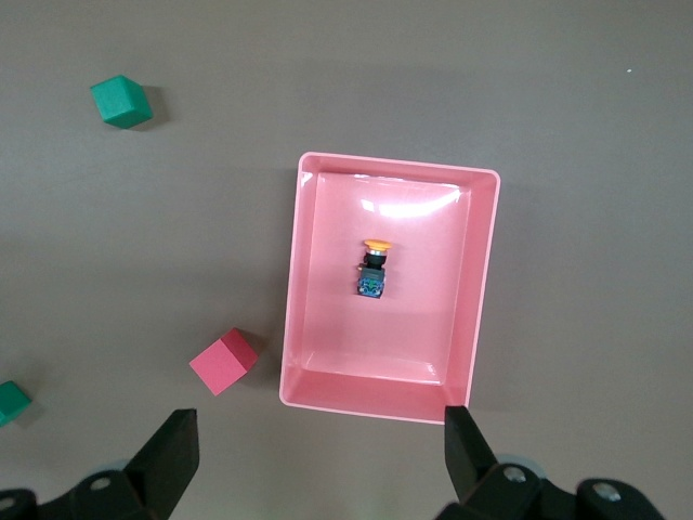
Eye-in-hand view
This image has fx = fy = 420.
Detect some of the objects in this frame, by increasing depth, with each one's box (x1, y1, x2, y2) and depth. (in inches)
1. green cube: [91, 75, 153, 129]; 21.8 in
2. pink cube: [189, 328, 258, 395]; 22.8 in
3. pink plastic tray: [279, 153, 500, 424]; 24.6 in

